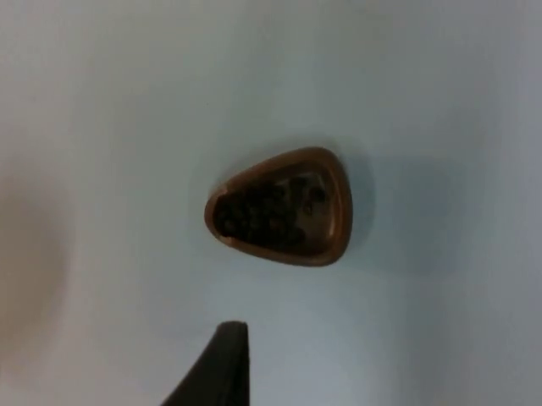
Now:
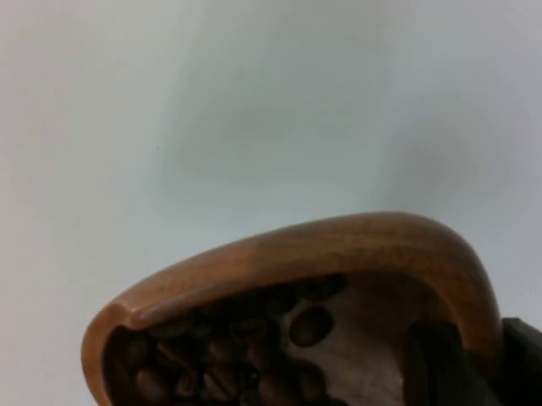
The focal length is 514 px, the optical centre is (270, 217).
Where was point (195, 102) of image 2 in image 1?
[240, 71]
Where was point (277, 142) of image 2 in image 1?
[302, 91]
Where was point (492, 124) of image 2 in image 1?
[464, 54]
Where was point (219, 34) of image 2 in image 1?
[252, 20]
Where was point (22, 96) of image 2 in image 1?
[123, 85]
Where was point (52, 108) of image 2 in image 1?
[143, 90]
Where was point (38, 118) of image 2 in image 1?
[135, 99]
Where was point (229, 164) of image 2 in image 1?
[269, 112]
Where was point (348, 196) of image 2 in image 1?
[360, 123]
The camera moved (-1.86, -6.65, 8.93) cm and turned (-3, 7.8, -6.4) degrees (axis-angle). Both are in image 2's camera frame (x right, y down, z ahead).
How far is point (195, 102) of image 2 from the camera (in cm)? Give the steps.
Match in image 1: (240, 71)
Lens distortion: small
Corrected for the turn = (240, 71) rotated by (3, -7.8, 6.4) degrees = (187, 32)
Disparity in y = 32 − 102 = -70 px
Pixels from centre = 32 − 217 = -185 px
Depth = (focal length × move down − pixels from centre × move ahead) / disparity = (514 × (-6.65) − (-185) × 8.93) / (-70) = (-3418.1 − (-1652.05)) / (-70) = -1766.05 / (-70) = 25.2 cm
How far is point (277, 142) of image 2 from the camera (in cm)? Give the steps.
Match in image 1: (302, 91)
Lens distortion: small
Corrected for the turn = (302, 91) rotated by (3, -7.8, 6.4) degrees = (248, 63)
Disparity in y = 63 − 142 = -79 px
Pixels from centre = 63 − 217 = -154 px
Depth = (focal length × move down − pixels from centre × move ahead) / disparity = (514 × (-6.65) − (-154) × 8.93) / (-79) = (-3418.1 − (-1375.22)) / (-79) = -2042.88 / (-79) = 25.9 cm
